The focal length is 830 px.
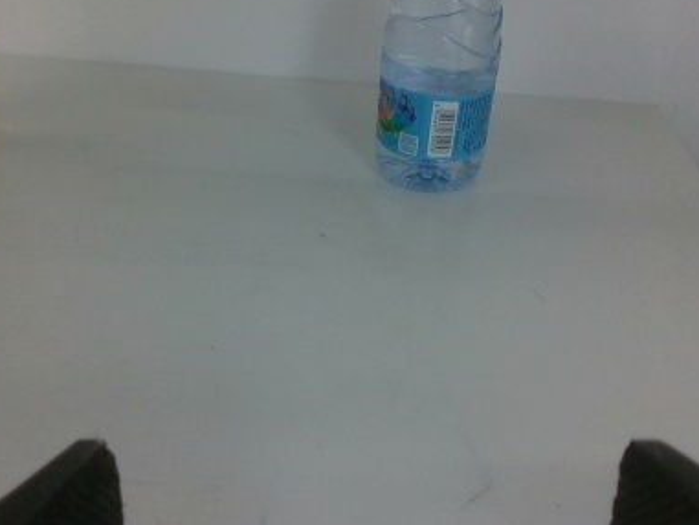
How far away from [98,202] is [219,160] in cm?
8.4

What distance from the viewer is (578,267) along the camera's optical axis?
42.9 centimetres

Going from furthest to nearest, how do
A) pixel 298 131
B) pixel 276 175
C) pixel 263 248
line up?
pixel 298 131
pixel 276 175
pixel 263 248

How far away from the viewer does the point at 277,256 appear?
41.6 centimetres

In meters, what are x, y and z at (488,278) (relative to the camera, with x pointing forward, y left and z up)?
(0.412, -0.069, -0.008)

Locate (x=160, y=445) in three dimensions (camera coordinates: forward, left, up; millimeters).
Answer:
(299, 69, -67)

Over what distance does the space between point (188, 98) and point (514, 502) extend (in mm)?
393

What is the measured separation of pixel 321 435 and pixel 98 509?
8.14 inches

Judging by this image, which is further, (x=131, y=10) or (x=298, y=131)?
(x=131, y=10)

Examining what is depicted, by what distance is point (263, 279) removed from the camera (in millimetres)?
395

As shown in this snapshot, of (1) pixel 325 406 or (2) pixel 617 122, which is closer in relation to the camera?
(1) pixel 325 406

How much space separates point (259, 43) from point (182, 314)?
0.30 metres

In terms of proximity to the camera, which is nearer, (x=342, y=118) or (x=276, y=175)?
(x=276, y=175)

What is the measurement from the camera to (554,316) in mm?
388

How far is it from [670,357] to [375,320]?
130 millimetres

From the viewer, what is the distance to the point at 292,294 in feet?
1.27

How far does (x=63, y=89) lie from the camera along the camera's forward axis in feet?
1.90

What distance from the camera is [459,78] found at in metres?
0.45

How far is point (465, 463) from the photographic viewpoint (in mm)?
304

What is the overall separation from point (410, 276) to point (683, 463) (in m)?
0.30

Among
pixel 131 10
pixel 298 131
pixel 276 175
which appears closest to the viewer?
pixel 276 175

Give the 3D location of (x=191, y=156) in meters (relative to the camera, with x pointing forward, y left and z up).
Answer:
(0.503, 0.096, 0.064)

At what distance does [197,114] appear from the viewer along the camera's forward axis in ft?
1.83
